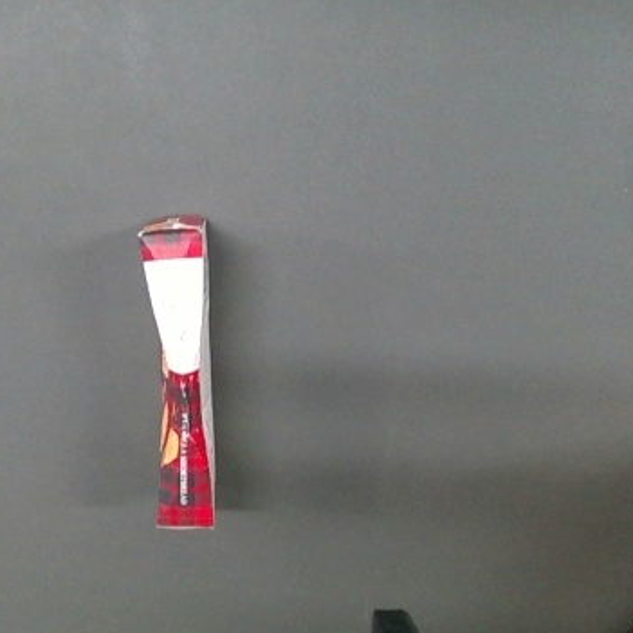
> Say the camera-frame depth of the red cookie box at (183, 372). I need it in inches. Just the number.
18.4
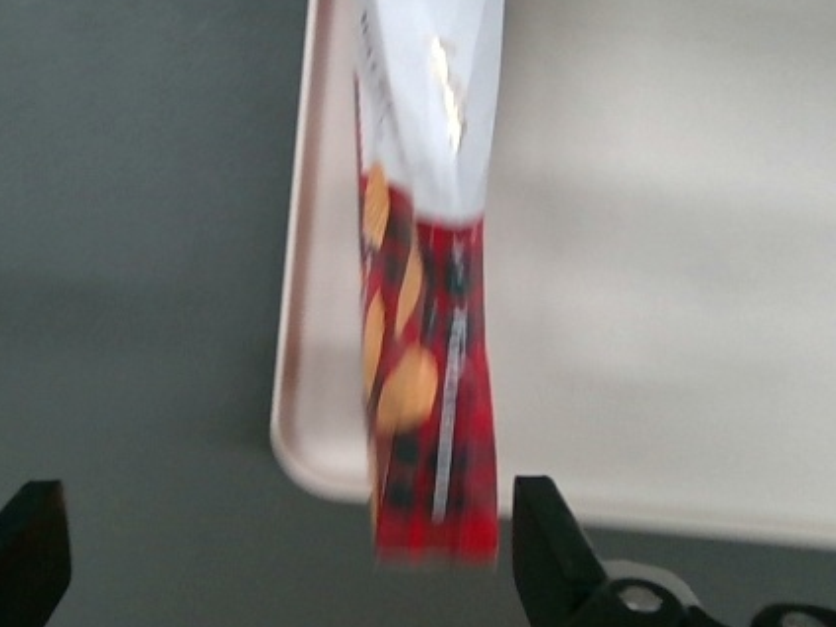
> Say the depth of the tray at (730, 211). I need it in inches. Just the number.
12.7
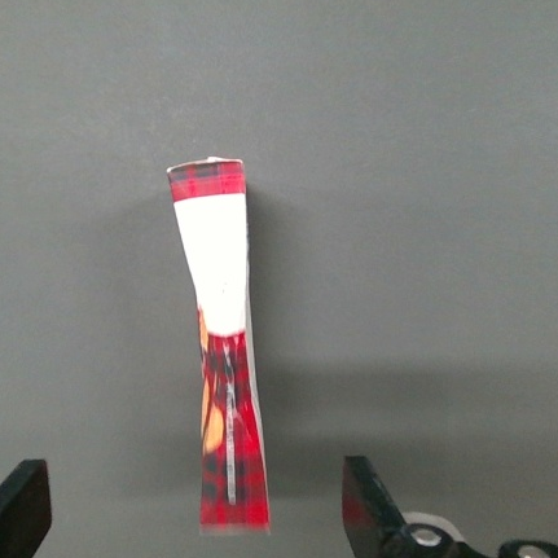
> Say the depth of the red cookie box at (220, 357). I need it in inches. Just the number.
11.0
